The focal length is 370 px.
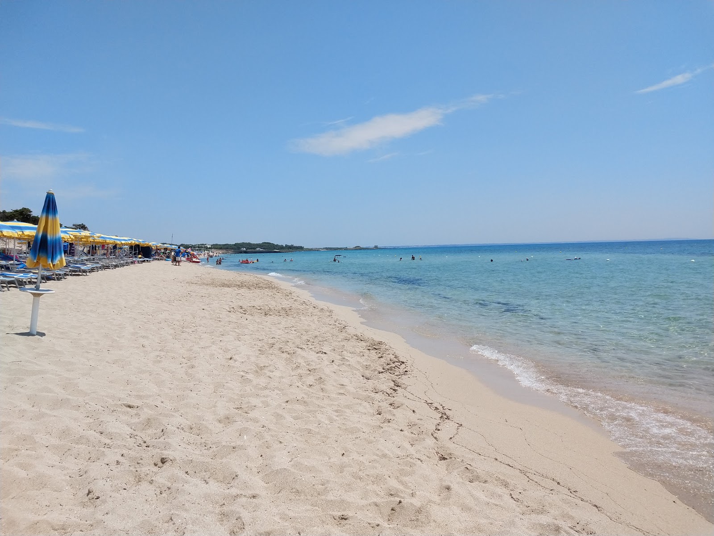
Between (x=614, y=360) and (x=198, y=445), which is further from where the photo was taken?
(x=614, y=360)

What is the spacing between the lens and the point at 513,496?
11.0 feet

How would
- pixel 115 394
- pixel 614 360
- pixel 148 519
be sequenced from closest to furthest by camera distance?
pixel 148 519 → pixel 115 394 → pixel 614 360

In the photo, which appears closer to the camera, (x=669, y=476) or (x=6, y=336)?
(x=669, y=476)

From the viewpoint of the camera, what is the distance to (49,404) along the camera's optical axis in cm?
378

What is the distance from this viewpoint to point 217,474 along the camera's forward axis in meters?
3.13

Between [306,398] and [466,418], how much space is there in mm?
2233

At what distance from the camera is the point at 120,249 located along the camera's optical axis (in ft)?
153

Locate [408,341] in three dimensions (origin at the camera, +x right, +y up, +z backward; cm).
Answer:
(133, -192, -975)

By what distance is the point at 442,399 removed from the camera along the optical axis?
5844 mm

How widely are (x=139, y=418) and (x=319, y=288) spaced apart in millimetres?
19543

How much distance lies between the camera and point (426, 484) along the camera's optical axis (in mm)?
3365

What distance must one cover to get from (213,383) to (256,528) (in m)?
2.83

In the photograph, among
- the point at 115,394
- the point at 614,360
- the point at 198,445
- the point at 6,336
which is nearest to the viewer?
the point at 198,445

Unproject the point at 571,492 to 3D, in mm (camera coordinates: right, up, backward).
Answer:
(2054, -2148, -3578)

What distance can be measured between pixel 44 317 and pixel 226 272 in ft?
79.4

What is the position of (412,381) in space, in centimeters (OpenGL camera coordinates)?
(96, -198, -655)

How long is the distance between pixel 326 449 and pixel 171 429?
1555 millimetres

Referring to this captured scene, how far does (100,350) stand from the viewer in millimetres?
5668

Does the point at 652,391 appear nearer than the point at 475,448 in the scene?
No

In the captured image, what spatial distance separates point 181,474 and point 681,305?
1850cm

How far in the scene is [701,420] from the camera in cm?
532

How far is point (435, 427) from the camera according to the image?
4738 millimetres
